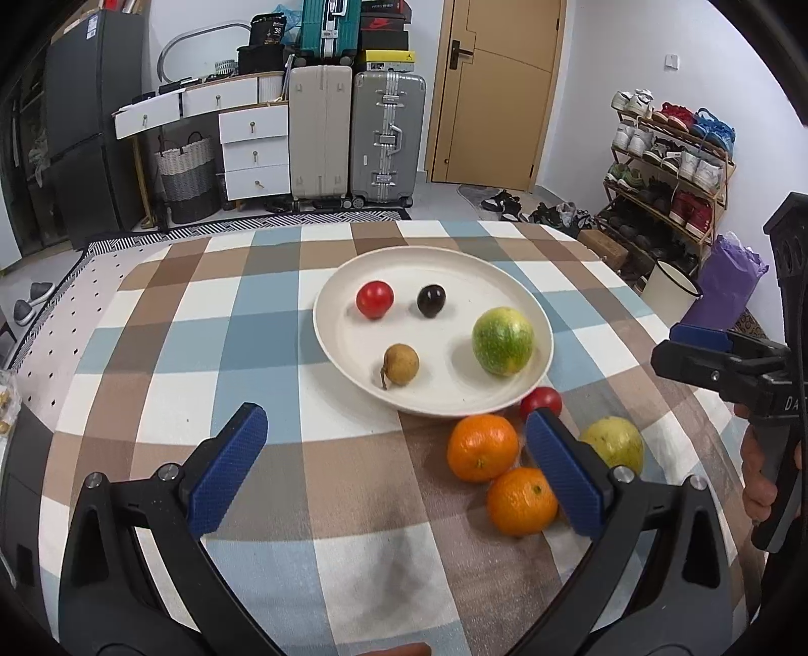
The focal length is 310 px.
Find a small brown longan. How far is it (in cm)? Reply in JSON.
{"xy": [401, 364], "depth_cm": 20.7}
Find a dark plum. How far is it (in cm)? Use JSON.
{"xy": [431, 301], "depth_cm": 26.4}
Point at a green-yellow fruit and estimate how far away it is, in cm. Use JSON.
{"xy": [503, 342], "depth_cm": 20.4}
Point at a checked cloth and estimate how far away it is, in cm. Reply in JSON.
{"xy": [253, 312], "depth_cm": 26.8}
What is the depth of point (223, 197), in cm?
150.3
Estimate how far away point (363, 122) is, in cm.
131.2
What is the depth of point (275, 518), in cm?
14.1
